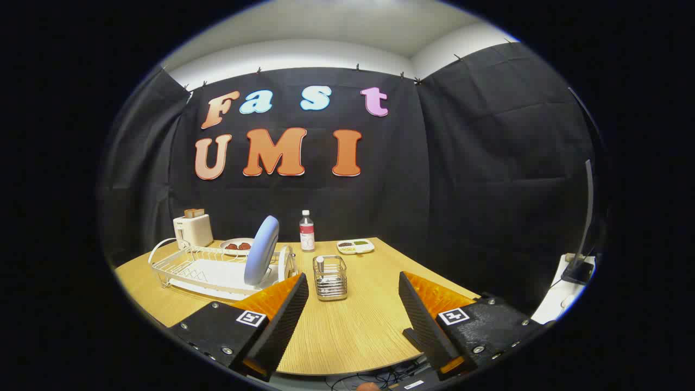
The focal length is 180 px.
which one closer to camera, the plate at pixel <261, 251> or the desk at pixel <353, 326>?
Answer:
It looks like the desk is nearer.
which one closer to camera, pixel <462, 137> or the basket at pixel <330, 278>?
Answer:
It looks like the basket at pixel <330, 278> is nearer.
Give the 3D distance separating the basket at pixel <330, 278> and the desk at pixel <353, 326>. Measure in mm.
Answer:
I'd say 131 mm.
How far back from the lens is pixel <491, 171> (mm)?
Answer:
About 607 mm from the camera.
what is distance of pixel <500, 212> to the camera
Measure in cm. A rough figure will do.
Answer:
Pixel <500, 212> sits about 57 cm away.
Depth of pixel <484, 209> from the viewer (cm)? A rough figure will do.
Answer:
The depth is 65 cm.
